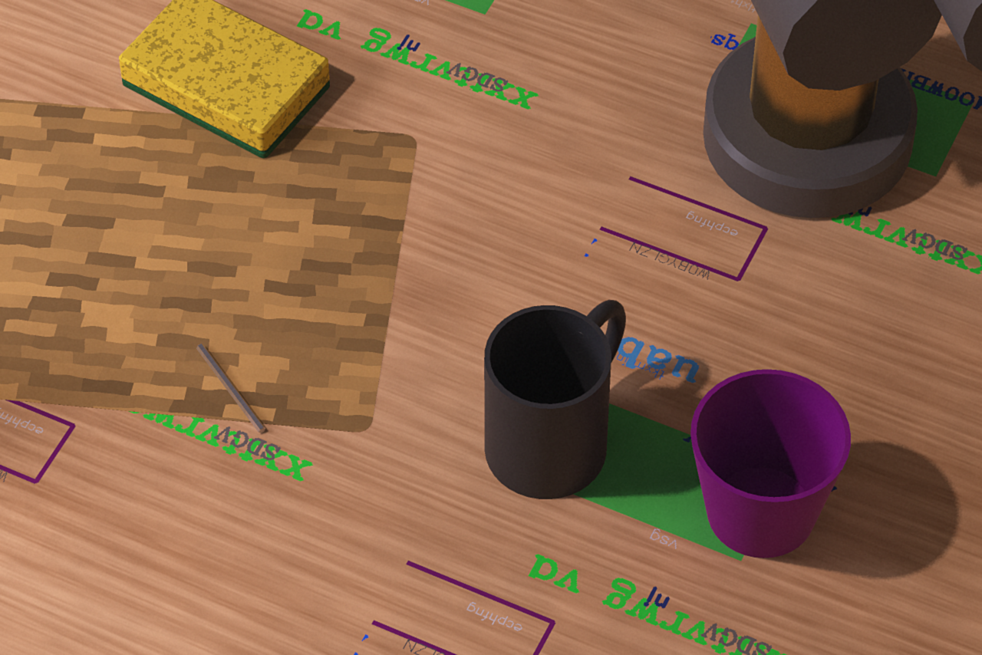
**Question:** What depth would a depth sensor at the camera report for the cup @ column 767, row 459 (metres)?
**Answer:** 1.79 m

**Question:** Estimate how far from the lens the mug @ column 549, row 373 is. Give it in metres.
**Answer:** 1.80 m

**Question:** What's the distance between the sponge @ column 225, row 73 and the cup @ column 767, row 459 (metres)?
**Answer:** 0.41 m

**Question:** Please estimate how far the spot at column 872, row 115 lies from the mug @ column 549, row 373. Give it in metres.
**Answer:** 0.26 m

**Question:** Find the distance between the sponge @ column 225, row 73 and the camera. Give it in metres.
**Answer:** 1.93 m

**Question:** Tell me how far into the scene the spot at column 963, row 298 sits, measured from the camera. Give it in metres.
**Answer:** 1.86 m

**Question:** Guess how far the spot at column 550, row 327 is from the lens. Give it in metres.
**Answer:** 1.76 m

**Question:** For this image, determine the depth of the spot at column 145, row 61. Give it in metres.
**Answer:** 1.94 m

